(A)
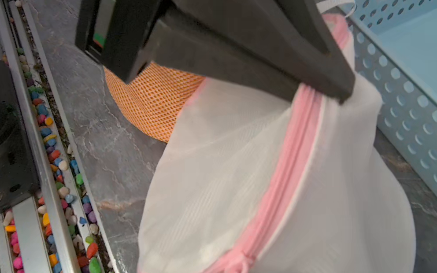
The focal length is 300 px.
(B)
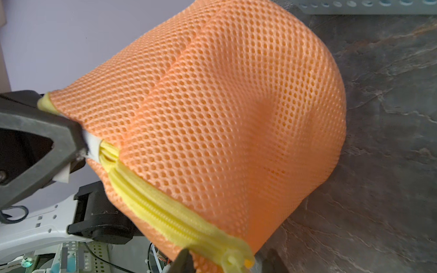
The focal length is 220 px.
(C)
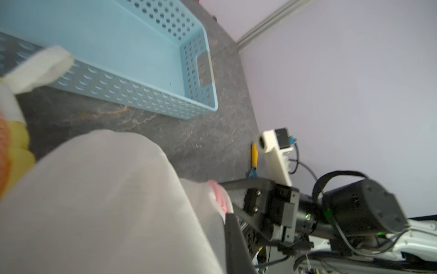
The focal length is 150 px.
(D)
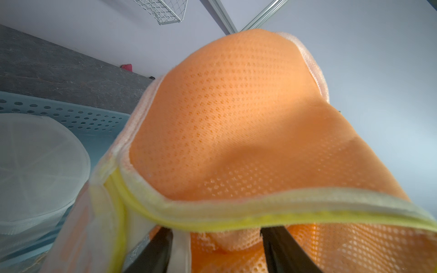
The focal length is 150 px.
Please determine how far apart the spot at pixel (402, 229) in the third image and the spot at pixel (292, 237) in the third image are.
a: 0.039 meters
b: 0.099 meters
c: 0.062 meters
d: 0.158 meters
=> b
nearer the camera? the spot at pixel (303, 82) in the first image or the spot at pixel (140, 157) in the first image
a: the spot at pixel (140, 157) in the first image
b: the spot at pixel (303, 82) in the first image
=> b
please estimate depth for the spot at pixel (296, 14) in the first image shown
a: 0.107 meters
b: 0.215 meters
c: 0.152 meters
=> a
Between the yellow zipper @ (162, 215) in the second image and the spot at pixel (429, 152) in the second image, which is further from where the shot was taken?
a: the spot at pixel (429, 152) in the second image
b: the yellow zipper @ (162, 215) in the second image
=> a
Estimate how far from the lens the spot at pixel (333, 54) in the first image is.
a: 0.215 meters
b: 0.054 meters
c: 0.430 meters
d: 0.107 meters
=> d
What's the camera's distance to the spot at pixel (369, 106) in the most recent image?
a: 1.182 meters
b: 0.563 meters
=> b
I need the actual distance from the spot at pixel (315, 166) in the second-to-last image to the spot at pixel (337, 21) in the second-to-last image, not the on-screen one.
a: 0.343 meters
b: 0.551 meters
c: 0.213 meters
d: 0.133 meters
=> b
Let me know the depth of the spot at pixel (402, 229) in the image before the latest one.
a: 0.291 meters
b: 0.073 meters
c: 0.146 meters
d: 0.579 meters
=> c
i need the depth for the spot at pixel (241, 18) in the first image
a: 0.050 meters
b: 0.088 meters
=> b
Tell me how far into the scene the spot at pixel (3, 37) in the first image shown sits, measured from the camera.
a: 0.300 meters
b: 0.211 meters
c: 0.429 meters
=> c
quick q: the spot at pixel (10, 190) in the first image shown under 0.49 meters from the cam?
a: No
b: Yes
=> b
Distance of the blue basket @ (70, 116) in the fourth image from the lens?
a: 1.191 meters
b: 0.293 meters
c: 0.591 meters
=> b
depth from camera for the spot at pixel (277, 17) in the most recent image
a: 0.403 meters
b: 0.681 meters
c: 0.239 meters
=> b
